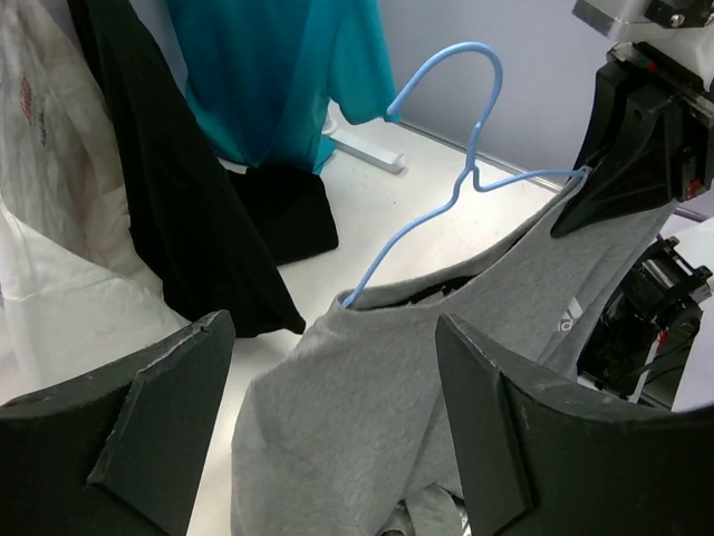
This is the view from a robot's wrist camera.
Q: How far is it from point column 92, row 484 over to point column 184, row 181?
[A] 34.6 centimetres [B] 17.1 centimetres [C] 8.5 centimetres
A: [A] 34.6 centimetres
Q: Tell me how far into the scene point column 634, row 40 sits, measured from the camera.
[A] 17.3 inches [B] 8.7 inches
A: [B] 8.7 inches
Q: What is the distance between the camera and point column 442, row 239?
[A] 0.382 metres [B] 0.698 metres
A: [B] 0.698 metres
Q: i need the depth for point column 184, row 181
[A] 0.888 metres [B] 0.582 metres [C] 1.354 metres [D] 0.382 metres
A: [D] 0.382 metres
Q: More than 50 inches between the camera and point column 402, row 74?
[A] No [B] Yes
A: [A] No
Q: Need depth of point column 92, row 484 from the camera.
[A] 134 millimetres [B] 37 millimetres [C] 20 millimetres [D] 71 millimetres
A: [D] 71 millimetres
